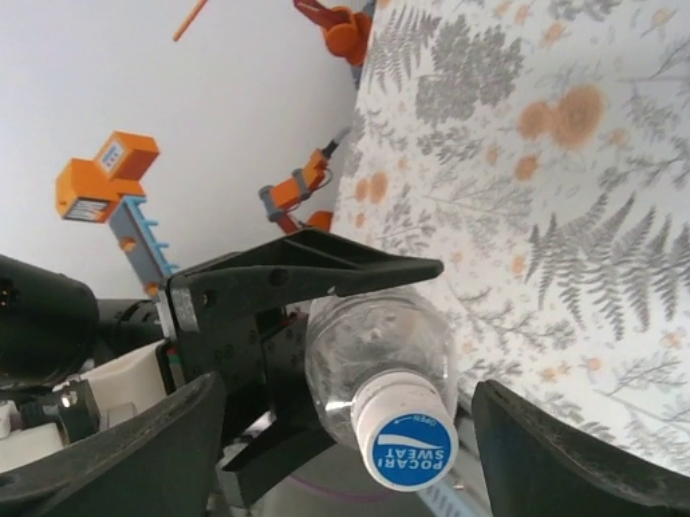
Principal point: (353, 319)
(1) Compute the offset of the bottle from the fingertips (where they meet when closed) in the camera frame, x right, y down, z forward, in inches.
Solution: (0.4, 0.1, 1.0)
